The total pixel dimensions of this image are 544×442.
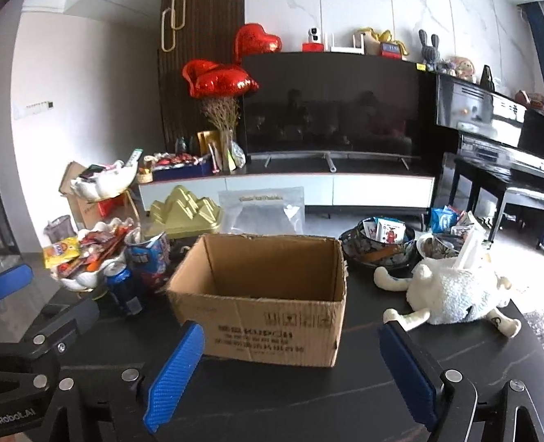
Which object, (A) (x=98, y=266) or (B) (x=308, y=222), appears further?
(B) (x=308, y=222)

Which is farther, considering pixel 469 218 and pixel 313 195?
pixel 313 195

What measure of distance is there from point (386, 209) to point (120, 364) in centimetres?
158.3

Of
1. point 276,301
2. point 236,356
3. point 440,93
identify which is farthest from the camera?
point 440,93

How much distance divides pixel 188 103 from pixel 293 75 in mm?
783

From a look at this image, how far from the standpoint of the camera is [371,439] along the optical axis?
0.713 feet

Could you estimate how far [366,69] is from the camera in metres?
1.365

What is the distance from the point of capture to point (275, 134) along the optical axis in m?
1.666

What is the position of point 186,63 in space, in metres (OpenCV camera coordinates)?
(-0.650, -1.185, 1.535)

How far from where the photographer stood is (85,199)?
0.508 metres

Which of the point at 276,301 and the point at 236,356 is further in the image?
the point at 236,356

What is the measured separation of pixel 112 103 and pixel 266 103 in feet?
7.136

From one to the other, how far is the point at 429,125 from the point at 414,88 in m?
0.284

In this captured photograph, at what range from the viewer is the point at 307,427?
25.2 cm

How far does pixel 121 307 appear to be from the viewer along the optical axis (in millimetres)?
441

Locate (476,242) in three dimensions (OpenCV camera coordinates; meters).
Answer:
(0.388, 0.029, 0.365)

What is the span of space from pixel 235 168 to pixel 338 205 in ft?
2.288

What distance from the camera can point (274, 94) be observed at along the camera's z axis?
153.4 cm

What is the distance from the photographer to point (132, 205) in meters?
0.644

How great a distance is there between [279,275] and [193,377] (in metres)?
0.237

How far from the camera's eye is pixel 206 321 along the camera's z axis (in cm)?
32.7

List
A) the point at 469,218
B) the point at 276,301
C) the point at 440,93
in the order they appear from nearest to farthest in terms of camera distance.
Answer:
the point at 276,301
the point at 469,218
the point at 440,93

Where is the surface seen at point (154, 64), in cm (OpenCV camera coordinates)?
(-184.1, -246.2, 306.1)
